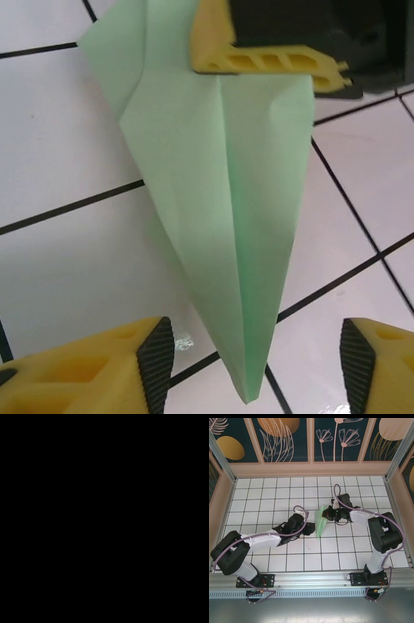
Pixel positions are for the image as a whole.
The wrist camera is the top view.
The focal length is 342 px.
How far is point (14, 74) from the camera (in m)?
0.190
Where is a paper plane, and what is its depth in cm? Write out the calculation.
Position in the image: (229, 216)
Endpoints: (157, 213), (309, 144)
Size in the image = sqrt((309 - 157)^2 + (213 - 144)^2) = 167 px
True size ≈ 6.8 cm
Depth = focal length * true size / size in the image = 342 * 6.8 / 167 = 13.9 cm
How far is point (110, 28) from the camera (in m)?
0.170
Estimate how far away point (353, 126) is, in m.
0.252
